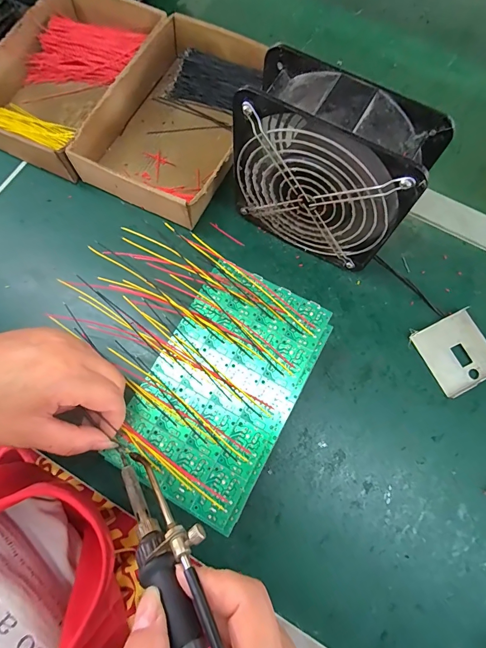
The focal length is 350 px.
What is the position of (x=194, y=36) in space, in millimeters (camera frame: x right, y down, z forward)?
(-58, -350, 423)

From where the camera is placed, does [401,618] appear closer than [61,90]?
Yes

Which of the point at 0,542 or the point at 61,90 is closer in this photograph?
the point at 0,542

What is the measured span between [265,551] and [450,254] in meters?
0.35

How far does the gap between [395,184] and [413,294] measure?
15.6 centimetres

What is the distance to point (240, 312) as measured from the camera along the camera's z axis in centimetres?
28.0

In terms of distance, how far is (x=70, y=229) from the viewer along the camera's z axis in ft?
1.23

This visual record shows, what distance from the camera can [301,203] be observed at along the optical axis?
0.31 m

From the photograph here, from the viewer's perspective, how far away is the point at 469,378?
0.34 metres

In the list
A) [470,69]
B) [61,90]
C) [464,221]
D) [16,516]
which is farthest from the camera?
[470,69]

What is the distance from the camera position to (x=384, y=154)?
23.1cm

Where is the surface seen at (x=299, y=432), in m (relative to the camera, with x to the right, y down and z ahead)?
(0.052, 0.100, 0.321)

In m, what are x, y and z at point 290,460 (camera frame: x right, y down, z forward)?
(0.043, 0.124, 0.314)

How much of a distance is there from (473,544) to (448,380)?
14.1 cm

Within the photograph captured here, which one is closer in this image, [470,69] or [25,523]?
[25,523]

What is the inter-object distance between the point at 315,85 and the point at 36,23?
39.3 cm

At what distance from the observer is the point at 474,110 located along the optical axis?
0.45 meters

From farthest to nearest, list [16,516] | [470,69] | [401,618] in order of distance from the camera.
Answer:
[470,69] → [401,618] → [16,516]

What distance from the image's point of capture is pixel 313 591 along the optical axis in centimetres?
28.9

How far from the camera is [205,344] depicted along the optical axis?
10.71 inches

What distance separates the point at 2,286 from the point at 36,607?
0.29m

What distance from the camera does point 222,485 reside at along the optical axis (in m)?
0.24

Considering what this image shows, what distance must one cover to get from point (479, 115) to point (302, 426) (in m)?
0.45
